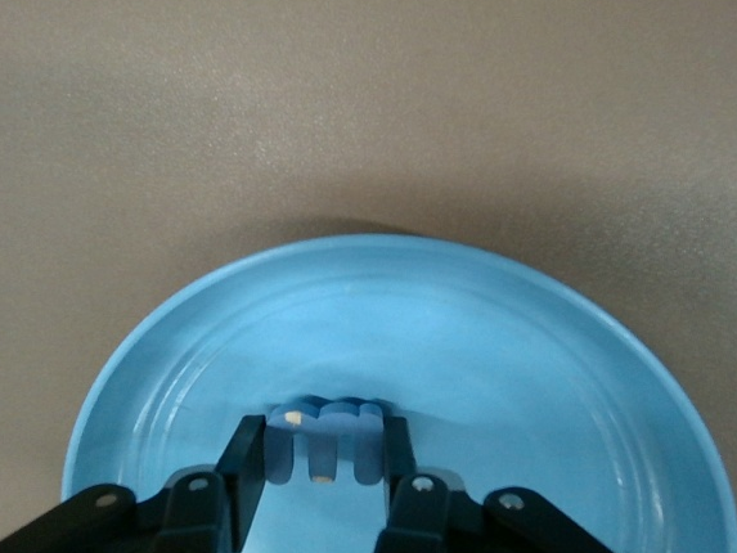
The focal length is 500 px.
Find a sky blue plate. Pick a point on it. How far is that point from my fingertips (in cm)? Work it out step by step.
Where the fingertips would meet: pixel (322, 462), depth ≈ 16.4 cm
Sky blue plate: pixel (520, 385), depth ≈ 15.5 cm
Forward = object depth − fingertip depth = 15.5 − 16.4 = -0.9 cm
Right of the fingertips ≈ 6.2 cm
Down from the fingertips ≈ -2.8 cm
Distance = √(forward² + right² + down²) = √((-0.9)² + 6.2² + (-2.8)²) = 6.9 cm
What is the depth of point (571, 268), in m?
0.15
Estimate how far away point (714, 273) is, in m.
0.15
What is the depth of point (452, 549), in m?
0.11
